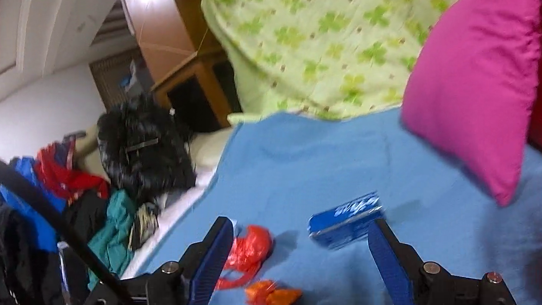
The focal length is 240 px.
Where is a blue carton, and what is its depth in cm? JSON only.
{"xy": [333, 228], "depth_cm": 26.4}
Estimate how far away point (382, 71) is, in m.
0.79
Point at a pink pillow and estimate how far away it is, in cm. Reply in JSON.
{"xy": [470, 91], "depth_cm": 25.0}
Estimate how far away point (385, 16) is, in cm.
76.2
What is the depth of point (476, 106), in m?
0.24
